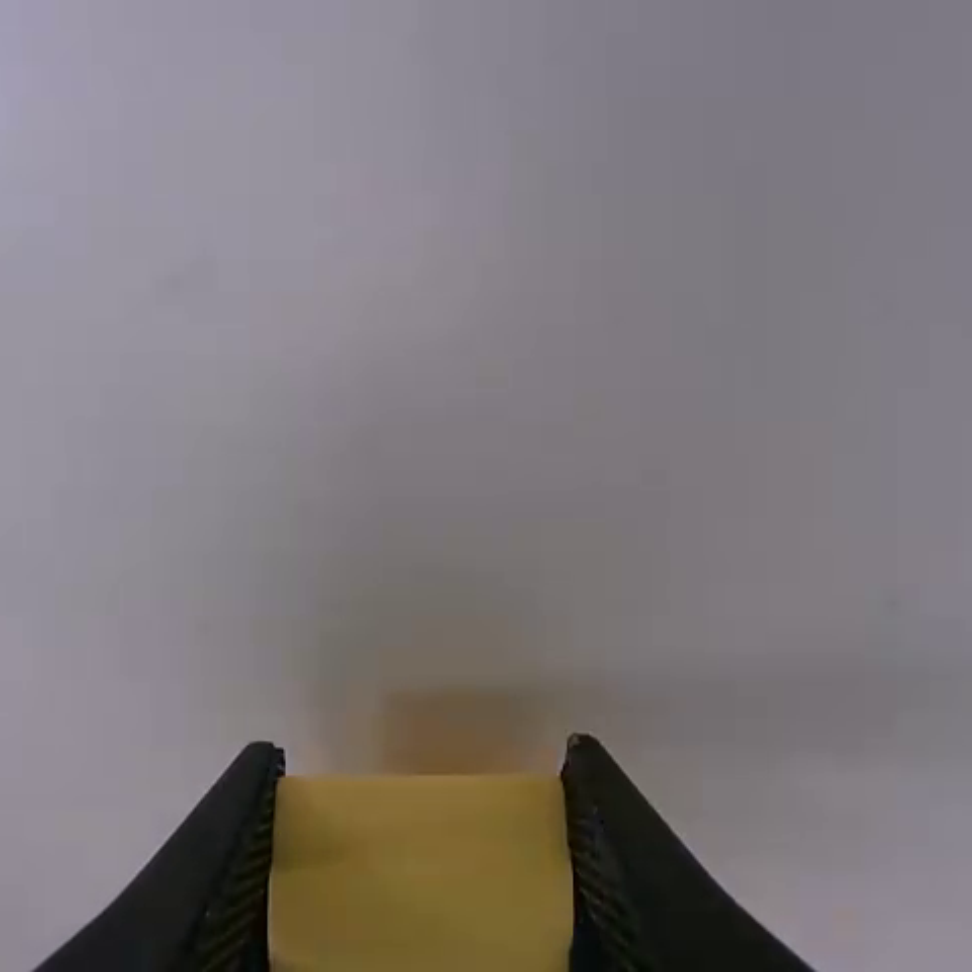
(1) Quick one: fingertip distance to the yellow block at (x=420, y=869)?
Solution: Around 12 mm, I'd say.
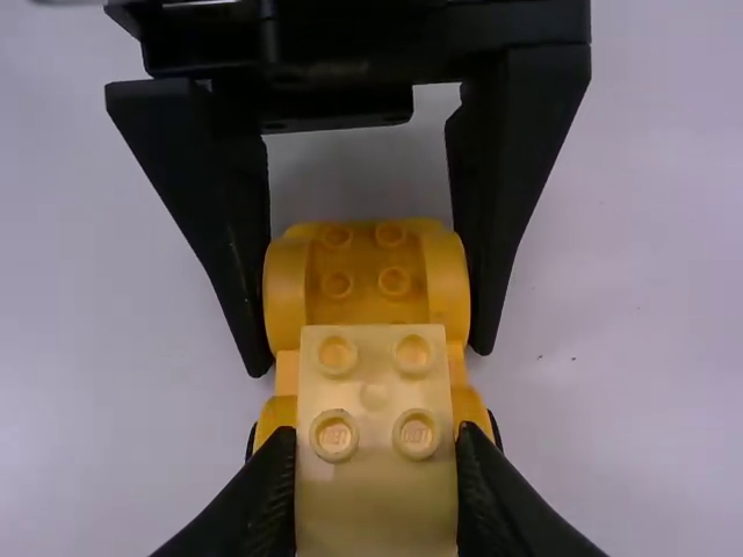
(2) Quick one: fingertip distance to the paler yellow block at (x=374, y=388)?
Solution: Around 13 mm, I'd say.
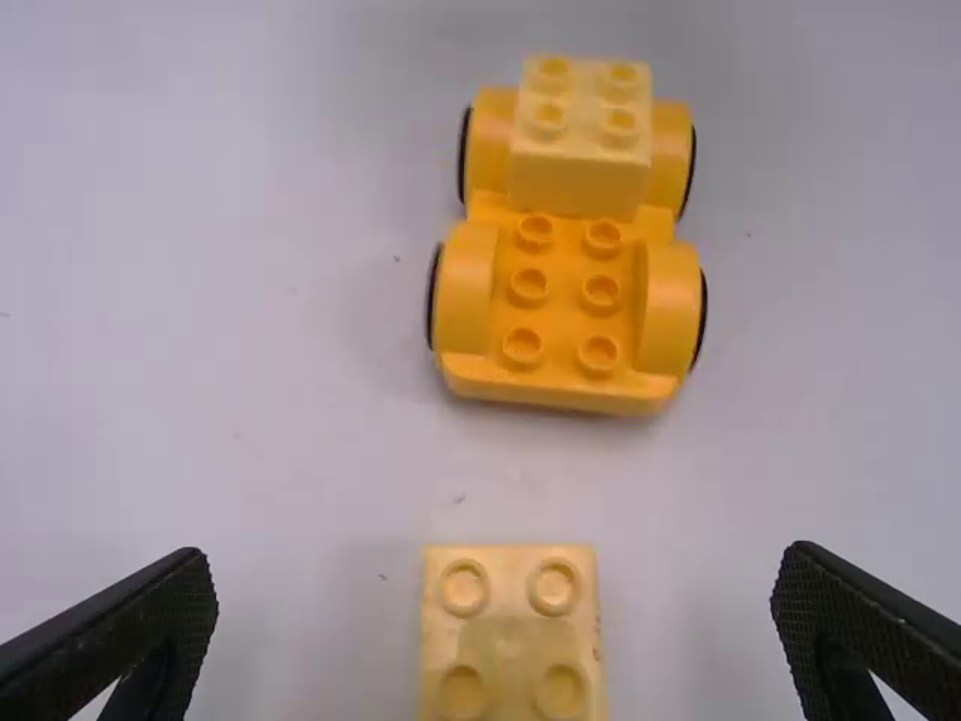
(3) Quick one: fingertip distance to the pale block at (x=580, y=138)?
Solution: Around 96 mm, I'd say.
